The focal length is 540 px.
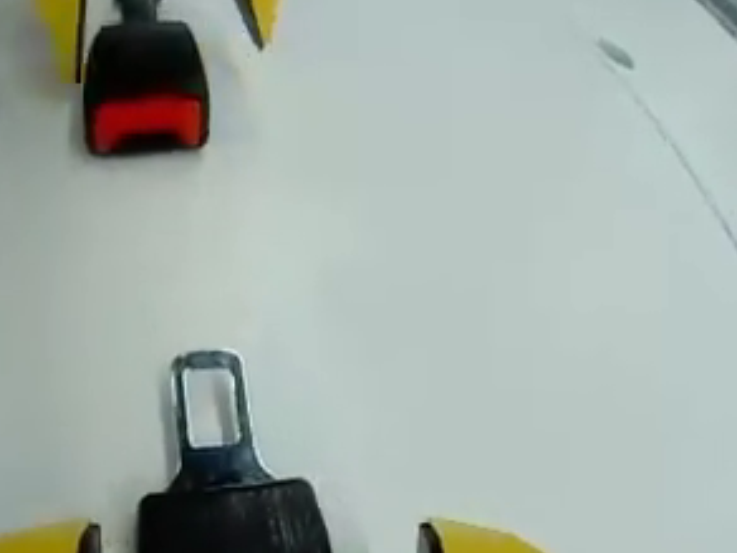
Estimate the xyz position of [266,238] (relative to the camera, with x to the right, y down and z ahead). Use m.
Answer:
(-0.041, -0.016, 0.216)

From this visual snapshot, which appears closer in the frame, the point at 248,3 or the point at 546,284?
the point at 248,3

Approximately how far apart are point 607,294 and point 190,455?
0.23 metres

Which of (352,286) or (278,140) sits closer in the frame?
(352,286)

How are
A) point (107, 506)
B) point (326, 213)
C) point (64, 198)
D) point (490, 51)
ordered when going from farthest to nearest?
point (490, 51)
point (326, 213)
point (64, 198)
point (107, 506)

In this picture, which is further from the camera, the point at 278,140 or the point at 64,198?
the point at 278,140

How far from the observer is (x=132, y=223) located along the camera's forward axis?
20.0 cm

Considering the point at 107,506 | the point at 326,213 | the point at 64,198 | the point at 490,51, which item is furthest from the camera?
the point at 490,51

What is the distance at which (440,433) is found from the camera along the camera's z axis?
19.1 cm

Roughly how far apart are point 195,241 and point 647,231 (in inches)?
11.32

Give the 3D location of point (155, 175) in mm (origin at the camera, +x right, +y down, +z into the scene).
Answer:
(-91, -45, 218)

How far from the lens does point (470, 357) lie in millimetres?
216

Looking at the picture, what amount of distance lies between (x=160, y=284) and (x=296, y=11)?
0.778ft

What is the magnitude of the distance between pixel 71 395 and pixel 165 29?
0.17m

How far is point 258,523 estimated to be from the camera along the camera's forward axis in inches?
5.00

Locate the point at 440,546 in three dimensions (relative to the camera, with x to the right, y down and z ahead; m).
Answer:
(0.017, 0.053, 0.097)

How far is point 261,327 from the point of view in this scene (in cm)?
19.2

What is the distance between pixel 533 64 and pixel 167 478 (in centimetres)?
40.0

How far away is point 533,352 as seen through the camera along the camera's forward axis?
0.23 metres

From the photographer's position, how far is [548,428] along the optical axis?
20.9cm

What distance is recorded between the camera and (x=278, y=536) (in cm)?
12.6

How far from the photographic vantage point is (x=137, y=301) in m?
0.18

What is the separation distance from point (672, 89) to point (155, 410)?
57.3 cm
